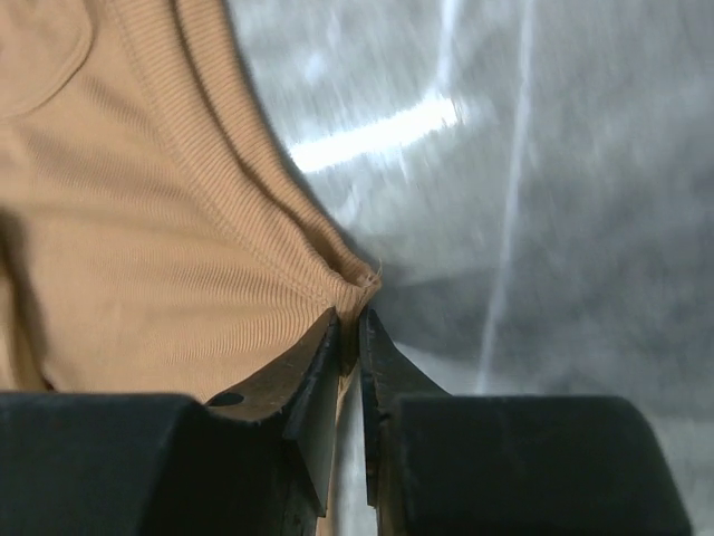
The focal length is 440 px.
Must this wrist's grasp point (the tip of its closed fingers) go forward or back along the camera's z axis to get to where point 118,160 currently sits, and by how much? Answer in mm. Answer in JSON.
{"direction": "forward", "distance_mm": 22}

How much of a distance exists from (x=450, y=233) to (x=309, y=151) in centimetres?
5.1

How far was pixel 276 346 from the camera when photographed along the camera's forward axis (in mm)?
166

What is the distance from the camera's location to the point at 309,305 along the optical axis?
154 mm

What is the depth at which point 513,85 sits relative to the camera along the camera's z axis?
0.111m

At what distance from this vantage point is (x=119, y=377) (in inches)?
8.51

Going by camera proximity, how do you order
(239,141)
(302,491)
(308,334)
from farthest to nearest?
1. (239,141)
2. (308,334)
3. (302,491)

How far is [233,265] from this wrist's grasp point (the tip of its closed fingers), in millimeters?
49

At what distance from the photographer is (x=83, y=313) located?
0.213 m

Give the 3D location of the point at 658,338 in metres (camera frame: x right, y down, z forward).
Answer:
(0.079, 0.020, 0.117)

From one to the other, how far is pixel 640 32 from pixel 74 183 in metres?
0.205

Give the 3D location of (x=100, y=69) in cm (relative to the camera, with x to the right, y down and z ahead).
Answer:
(-9.8, -7.2, 16.1)

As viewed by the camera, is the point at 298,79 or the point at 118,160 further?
the point at 118,160

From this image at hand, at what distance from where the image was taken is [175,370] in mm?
195

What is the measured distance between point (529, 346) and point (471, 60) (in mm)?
83

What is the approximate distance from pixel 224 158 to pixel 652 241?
0.129 m

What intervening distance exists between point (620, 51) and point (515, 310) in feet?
0.233

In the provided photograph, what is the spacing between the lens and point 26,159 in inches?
7.50

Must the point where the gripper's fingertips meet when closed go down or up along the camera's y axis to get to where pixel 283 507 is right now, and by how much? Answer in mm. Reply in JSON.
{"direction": "down", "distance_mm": 25}

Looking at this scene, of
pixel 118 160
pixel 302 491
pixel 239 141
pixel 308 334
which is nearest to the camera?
pixel 302 491

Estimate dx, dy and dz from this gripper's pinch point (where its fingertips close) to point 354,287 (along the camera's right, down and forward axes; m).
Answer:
(0.002, -0.011, -0.004)

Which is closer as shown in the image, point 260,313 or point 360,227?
point 360,227

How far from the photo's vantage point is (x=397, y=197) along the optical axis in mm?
133

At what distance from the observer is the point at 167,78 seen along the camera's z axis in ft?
0.475

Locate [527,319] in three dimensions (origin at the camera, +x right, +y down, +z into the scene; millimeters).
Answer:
(48, 16, 129)

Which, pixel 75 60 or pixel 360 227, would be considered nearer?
pixel 360 227

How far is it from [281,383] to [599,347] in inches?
3.59
